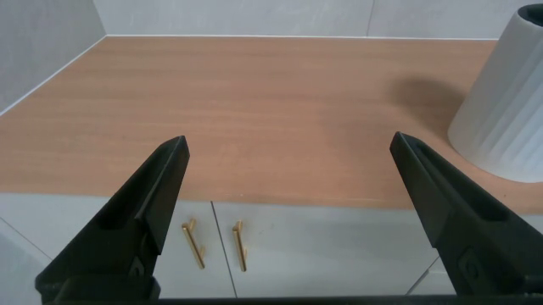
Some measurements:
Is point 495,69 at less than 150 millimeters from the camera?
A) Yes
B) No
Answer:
B)
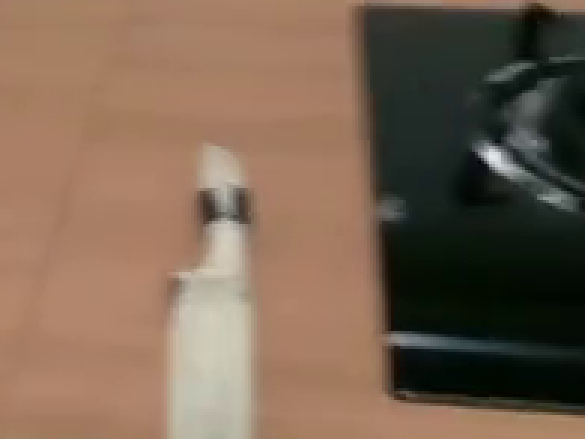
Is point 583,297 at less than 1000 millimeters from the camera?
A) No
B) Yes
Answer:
B)
